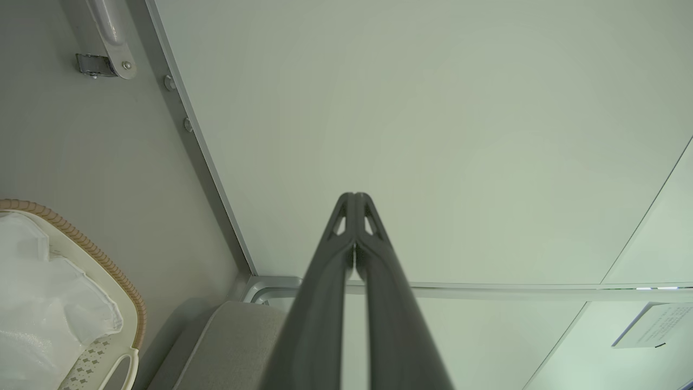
Q1. How far into the scene is pixel 337,20, counting from the camera (m)?
A1. It's 0.489 meters away.

Q2. How far into the scene is pixel 257,324, counting from the camera (m)?
A2. It's 0.634 meters away.

Q3. How far into the scene is pixel 341,36, counting from the camera (m)?
A3. It's 0.502 meters away.

Q4. How far into the scene is pixel 564,108, counting from the camera (m)?
A4. It's 0.508 meters away.

